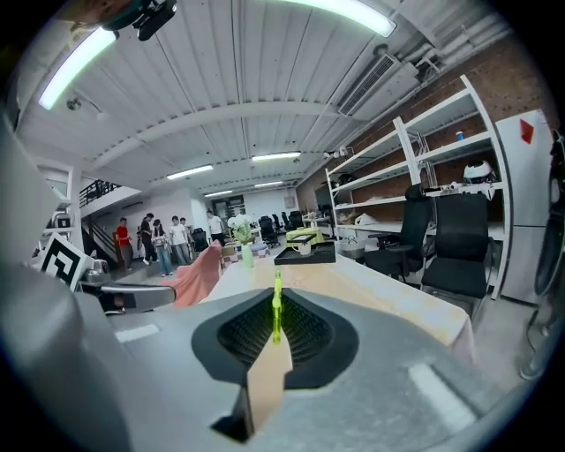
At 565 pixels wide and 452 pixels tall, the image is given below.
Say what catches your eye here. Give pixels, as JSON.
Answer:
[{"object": "thin green star stick", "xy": [275, 311]}]

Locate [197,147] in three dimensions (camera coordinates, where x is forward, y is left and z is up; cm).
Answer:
(246.7, 183.3, 166.1)

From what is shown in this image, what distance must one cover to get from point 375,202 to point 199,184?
214.05 inches

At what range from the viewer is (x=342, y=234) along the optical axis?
355.5 cm

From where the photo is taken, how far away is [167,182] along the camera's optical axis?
3595mm

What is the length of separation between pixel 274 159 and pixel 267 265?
389.3 cm

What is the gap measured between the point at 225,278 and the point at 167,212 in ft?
16.875

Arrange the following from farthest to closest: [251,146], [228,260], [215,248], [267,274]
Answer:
1. [251,146]
2. [228,260]
3. [215,248]
4. [267,274]

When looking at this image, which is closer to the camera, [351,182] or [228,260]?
[228,260]

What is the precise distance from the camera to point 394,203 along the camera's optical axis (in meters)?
1.865

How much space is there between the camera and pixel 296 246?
0.748 meters

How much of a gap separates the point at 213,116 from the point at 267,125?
1.108 m

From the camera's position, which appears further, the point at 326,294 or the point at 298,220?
the point at 298,220

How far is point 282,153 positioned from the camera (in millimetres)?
2917

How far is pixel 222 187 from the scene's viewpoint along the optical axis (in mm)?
4919

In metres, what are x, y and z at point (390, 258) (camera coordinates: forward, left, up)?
(1.051, -1.074, -0.347)

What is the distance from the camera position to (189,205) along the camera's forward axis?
4.231 m

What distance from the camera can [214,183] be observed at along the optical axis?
4.826 metres
